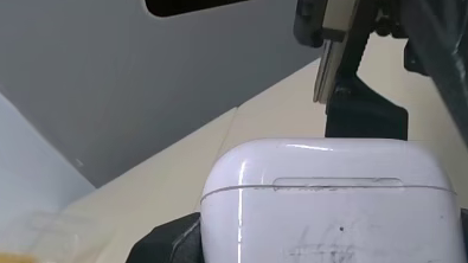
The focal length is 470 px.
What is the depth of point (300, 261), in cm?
8.2
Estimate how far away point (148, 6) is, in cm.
13.3
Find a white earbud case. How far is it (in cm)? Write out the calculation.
Location: (338, 258)
Opposite edges: (203, 253), (465, 248)
Span in pixels = √((465 - 203)² + (253 - 248)²) = 262 px
Physical span ≈ 4.9 cm
Distance from the camera = focal length × physical span / span in pixels = 470 × 4.9 / 262 = 8.8 cm
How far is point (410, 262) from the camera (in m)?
0.083
